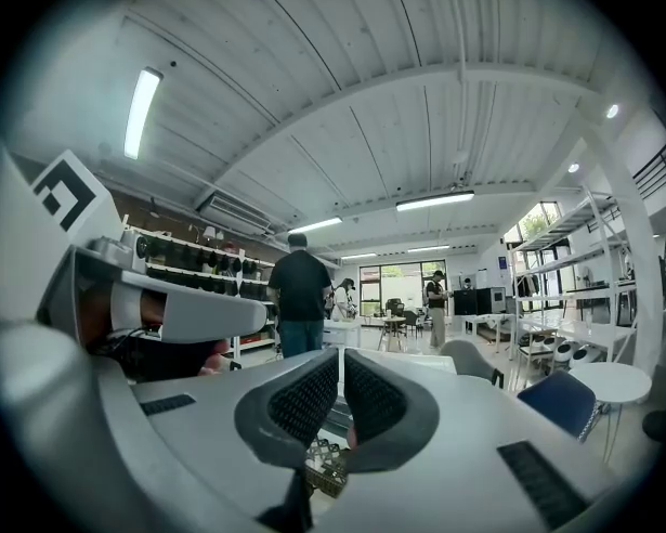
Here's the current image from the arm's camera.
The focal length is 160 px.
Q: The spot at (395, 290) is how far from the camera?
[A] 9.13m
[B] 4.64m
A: B
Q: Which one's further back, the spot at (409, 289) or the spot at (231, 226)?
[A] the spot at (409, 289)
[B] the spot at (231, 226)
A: A
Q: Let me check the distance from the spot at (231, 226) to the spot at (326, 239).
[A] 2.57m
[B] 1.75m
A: A
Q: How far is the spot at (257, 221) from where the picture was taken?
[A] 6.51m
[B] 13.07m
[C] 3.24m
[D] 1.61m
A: C
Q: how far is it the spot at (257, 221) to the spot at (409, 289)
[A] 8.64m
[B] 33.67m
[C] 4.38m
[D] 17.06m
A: C
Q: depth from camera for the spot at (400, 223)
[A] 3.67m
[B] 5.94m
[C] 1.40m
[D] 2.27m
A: A
